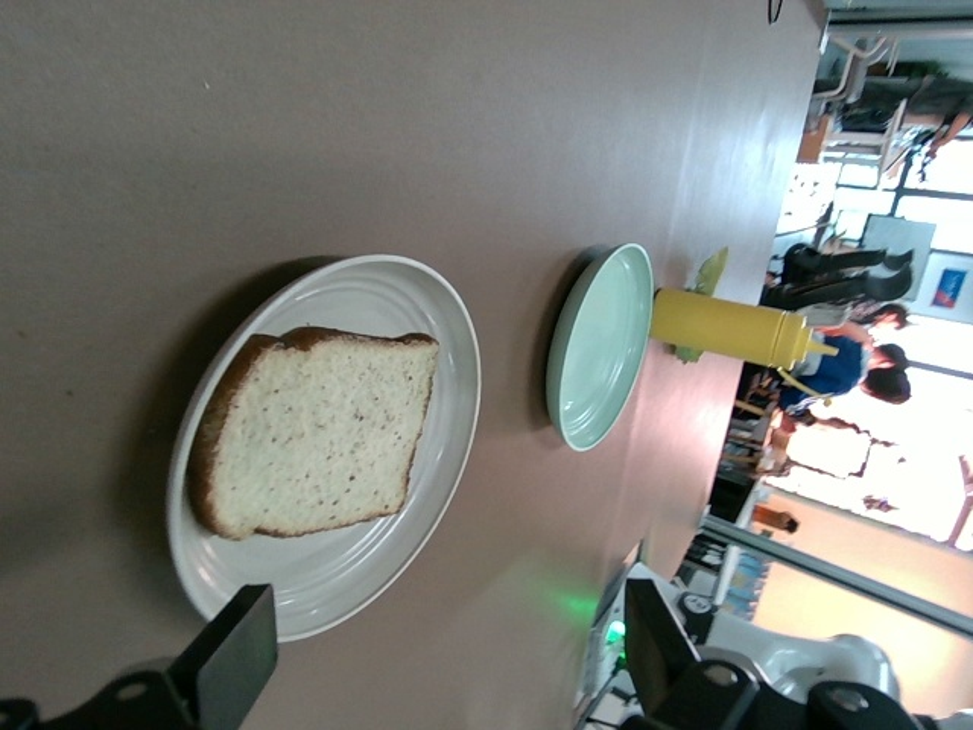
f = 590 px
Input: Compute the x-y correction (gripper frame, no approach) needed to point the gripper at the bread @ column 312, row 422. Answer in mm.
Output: 73 to the left, 29 up
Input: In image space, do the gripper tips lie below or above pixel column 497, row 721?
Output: above
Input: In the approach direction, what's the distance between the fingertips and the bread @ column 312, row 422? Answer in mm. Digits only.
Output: 112
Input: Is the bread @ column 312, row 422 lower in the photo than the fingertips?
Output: no
